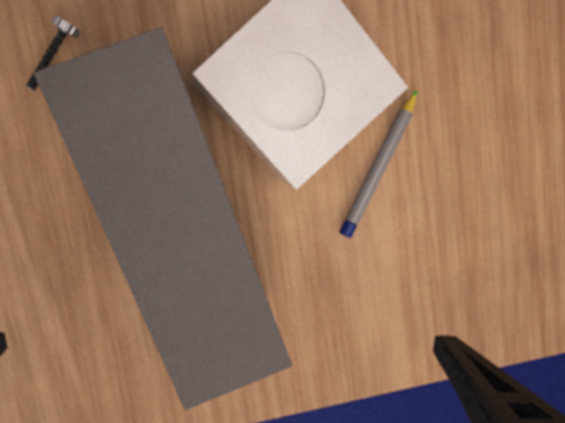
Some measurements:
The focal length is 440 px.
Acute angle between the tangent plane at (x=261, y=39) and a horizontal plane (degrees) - 0°
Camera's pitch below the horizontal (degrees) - 75°
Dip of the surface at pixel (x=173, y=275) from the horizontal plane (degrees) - 0°
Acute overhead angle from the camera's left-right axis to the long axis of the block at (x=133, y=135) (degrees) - 70°
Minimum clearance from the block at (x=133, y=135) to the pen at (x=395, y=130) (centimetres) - 6 cm
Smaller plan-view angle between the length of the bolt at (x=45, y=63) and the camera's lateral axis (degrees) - 57°
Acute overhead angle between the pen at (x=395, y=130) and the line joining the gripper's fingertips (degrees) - 65°
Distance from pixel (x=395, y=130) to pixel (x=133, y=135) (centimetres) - 16 cm
